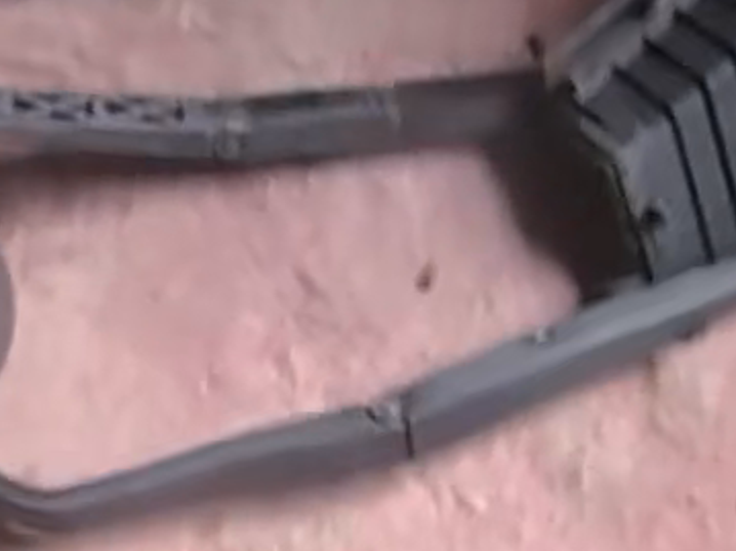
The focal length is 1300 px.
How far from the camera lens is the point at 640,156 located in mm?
622

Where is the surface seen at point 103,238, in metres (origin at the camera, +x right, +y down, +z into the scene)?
(-0.132, -0.018, 0.642)

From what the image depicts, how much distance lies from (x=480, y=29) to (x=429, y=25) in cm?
2.7

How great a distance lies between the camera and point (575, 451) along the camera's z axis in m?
0.637

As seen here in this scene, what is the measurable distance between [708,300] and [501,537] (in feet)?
0.491

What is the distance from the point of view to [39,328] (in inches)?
24.43

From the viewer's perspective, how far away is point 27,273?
2.066ft

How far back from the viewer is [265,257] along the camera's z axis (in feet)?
2.127

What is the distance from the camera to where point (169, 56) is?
2.193 feet

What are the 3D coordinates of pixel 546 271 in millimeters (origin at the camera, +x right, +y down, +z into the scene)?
(88, -2, 656)

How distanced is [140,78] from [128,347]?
0.142m

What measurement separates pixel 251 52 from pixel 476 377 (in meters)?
0.207

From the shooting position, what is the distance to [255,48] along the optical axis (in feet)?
2.208

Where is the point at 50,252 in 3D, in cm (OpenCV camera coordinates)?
(-15.8, -1.1, 63.5)

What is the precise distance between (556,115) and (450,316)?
11.1 centimetres

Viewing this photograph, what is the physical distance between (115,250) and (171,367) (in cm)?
6.6

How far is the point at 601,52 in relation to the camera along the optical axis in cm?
64.2

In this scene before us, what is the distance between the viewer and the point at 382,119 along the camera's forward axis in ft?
2.061
